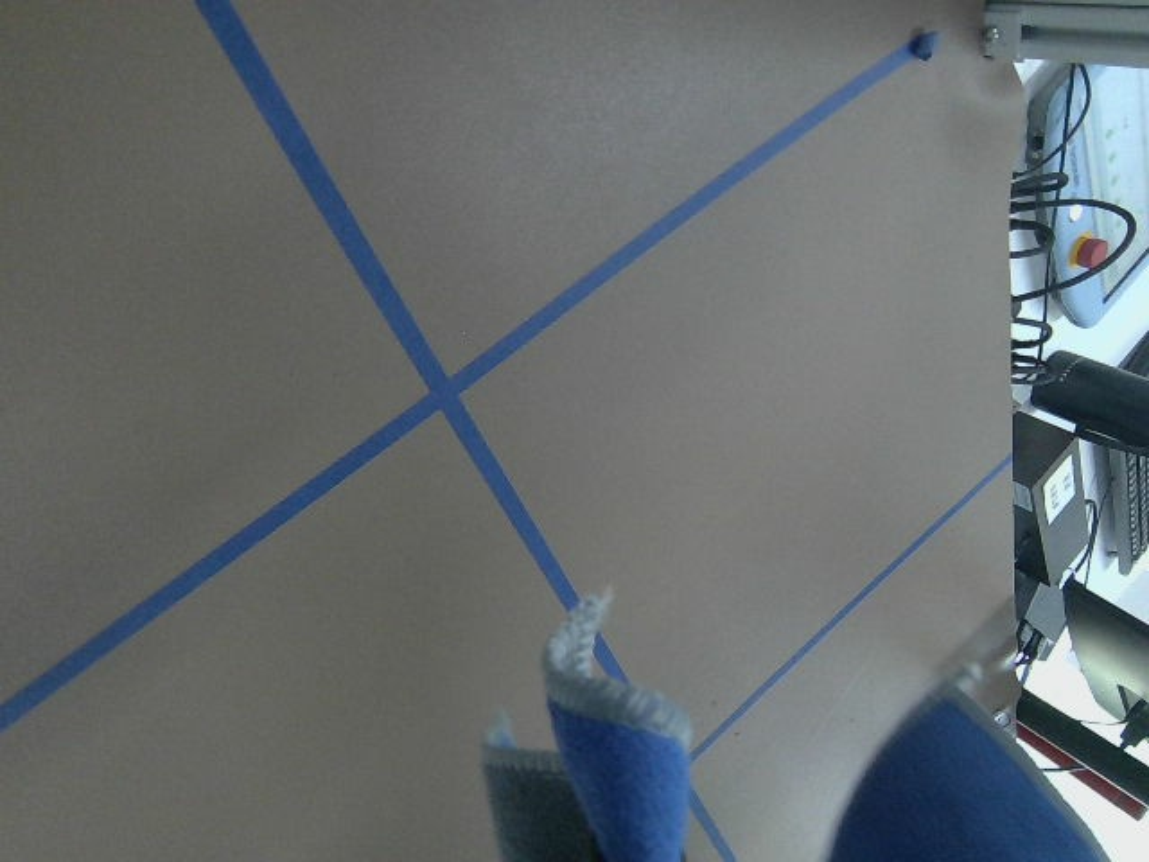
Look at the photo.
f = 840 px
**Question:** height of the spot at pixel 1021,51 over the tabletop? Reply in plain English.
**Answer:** It's 2.7 cm up.

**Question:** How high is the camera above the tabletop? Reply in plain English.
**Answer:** It's 31.7 cm up.

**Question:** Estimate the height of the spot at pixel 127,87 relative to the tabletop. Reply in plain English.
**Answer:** It's 0.0 cm up.

